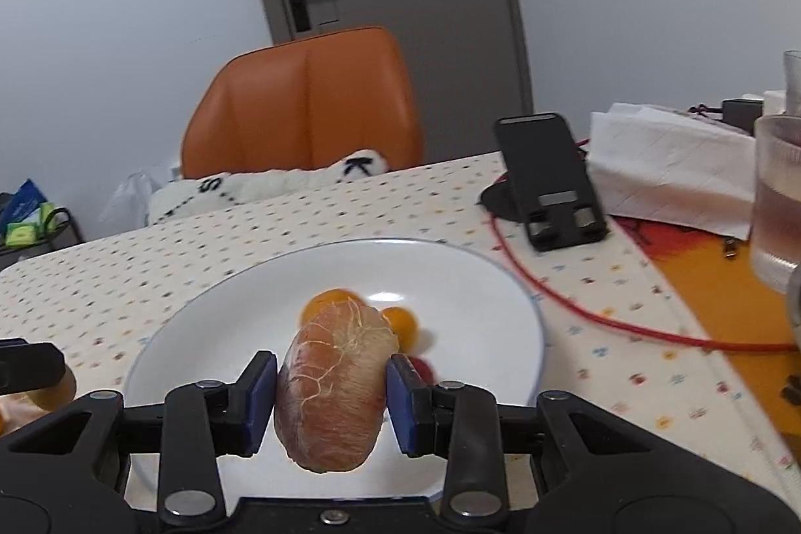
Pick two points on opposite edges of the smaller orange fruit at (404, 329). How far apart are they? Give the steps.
Real size ≈ 2.3 cm
Endpoints: (393, 306), (413, 346)
Apparent size = √((413 − 393)² + (346 − 306)²) = 45 px
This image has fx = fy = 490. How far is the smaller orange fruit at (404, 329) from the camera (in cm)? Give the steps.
Distance = focal length × real size ÷ apparent size = 490 × 2.3 ÷ 45 = 25.0 cm
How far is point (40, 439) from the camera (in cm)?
7.0
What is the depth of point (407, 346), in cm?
24.8
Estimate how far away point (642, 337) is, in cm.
22.0
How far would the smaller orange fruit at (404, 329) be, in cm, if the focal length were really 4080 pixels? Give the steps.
Distance = focal length × real size ÷ apparent size = 4080 × 2.3 ÷ 45 = 208.5 cm
